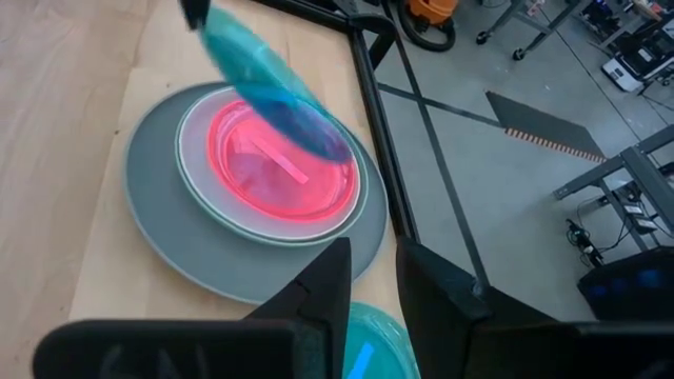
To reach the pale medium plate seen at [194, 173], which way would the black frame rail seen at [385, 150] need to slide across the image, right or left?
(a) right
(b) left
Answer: b
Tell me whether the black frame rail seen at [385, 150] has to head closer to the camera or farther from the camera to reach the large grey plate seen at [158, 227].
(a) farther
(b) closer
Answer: b
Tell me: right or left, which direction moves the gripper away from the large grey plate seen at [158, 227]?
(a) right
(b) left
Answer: a
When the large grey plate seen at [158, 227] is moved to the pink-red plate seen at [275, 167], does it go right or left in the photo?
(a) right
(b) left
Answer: a
